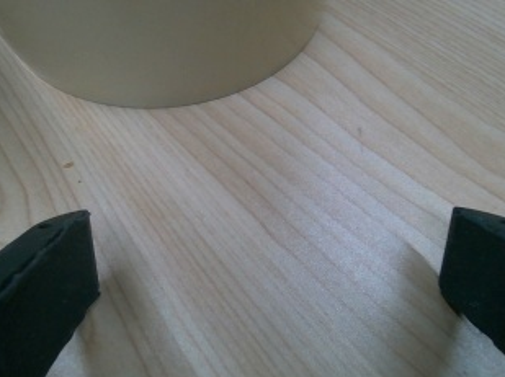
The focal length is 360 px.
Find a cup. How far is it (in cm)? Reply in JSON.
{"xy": [136, 53], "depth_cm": 10.0}
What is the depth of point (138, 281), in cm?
9.6
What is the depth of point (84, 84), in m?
0.115
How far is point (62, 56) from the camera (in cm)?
10.6
